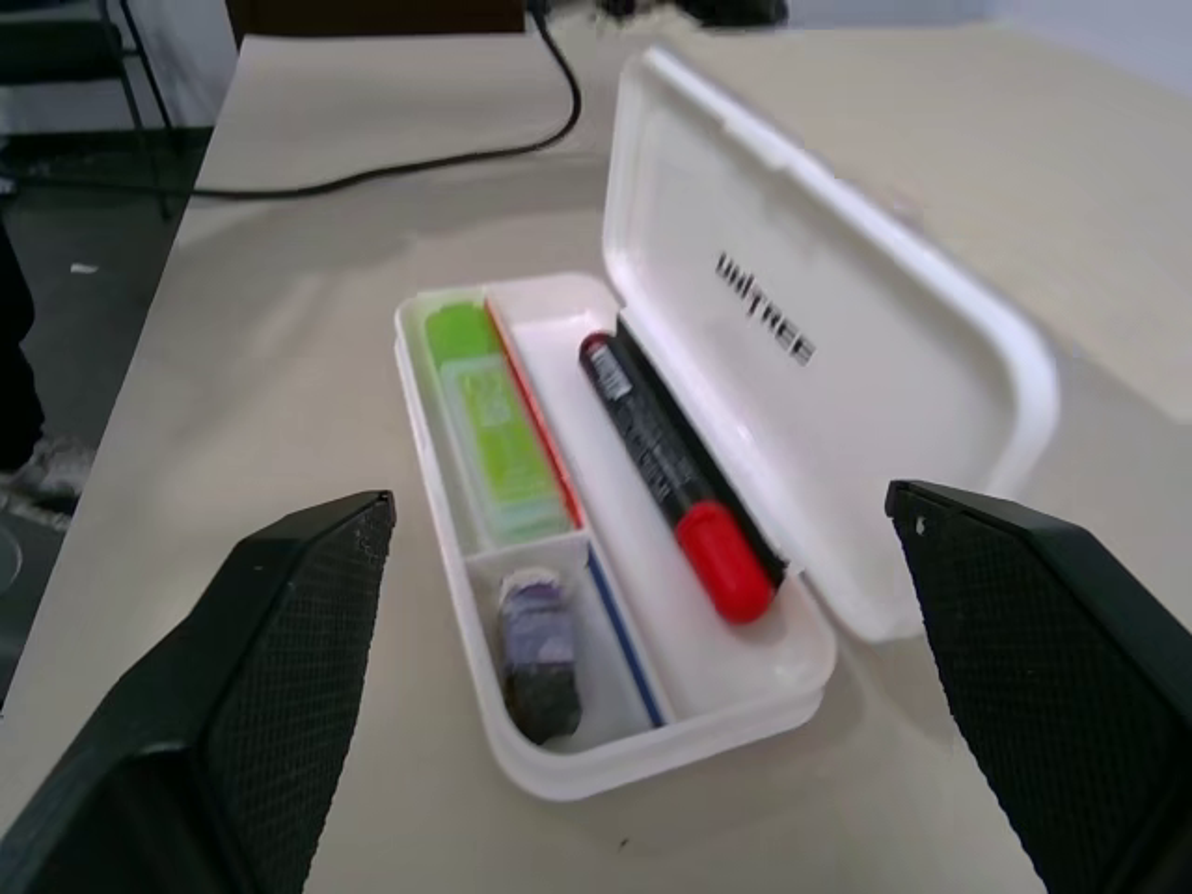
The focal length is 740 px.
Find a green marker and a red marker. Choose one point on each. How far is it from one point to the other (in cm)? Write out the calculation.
Green marker: at (490, 419), depth ≈ 22.5 cm
Red marker: at (677, 464), depth ≈ 20.7 cm
Gap in the image plane ≈ 5.6 cm
Depth gap = 22.5 - 20.7 = 1.8 cm
Straight-line distance = √(gap in the image plane² + depth gap²) = √(5.6² + 1.8²) = 5.9 cm
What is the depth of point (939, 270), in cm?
12.6
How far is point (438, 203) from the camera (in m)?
0.38
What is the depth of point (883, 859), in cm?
15.0
